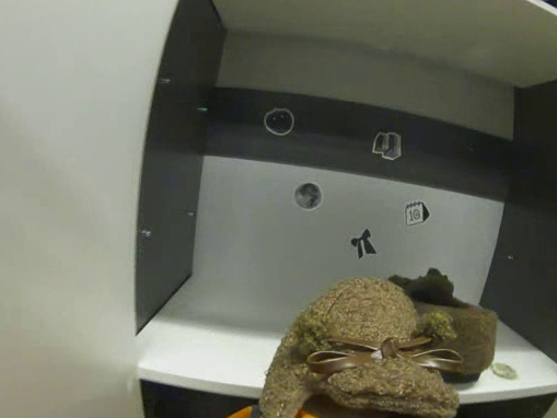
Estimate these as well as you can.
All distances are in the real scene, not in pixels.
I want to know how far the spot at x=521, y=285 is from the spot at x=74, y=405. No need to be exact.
Just about 53 centimeters.
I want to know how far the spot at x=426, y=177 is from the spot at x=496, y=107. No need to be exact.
Just about 19 centimeters.
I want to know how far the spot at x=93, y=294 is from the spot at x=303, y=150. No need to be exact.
Just about 35 centimeters.
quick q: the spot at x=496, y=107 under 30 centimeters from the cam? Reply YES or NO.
NO
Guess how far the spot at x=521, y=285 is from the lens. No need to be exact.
40 centimeters, roughly.
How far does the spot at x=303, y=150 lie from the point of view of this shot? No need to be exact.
Roughly 47 centimeters from the viewpoint.
